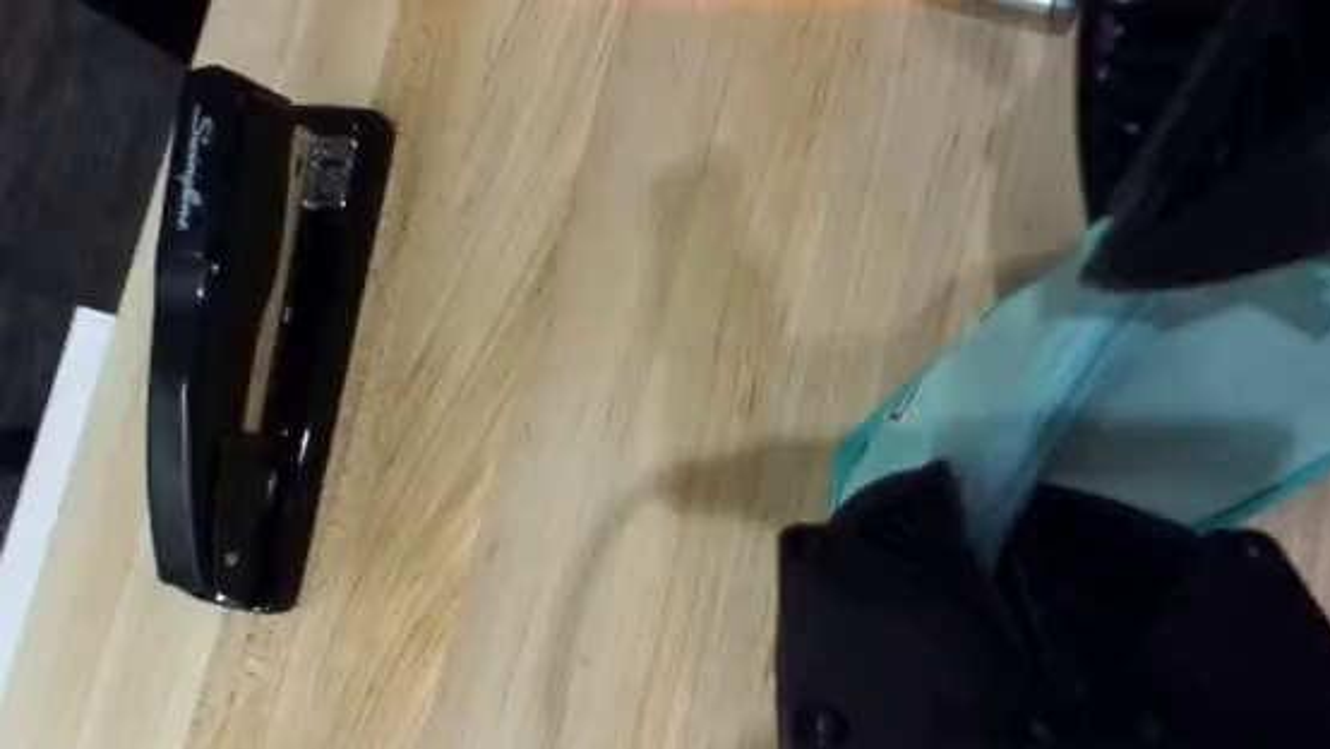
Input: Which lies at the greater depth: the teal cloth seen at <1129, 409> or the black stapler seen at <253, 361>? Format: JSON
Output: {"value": "black stapler"}
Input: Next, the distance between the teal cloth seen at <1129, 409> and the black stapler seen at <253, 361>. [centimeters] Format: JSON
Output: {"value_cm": 27.1}
